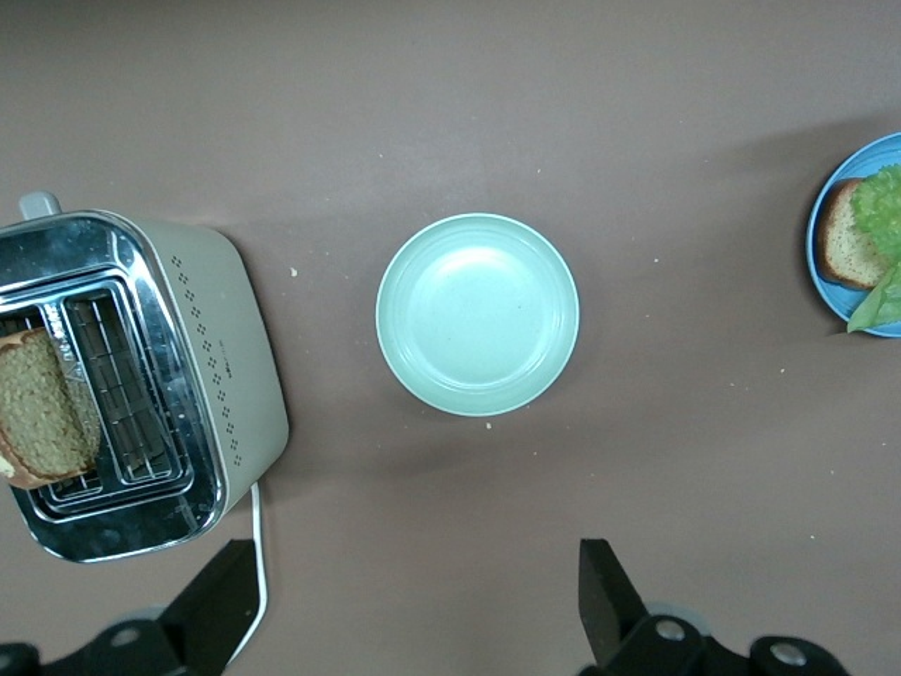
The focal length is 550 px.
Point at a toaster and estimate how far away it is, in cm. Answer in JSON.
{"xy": [145, 303], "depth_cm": 37.0}
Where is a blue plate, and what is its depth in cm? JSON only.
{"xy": [476, 306], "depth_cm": 54.7}
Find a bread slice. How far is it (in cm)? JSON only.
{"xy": [849, 261], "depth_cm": 52.6}
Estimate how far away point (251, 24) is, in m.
0.51
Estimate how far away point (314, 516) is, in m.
0.58
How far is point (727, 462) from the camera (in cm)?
57.9
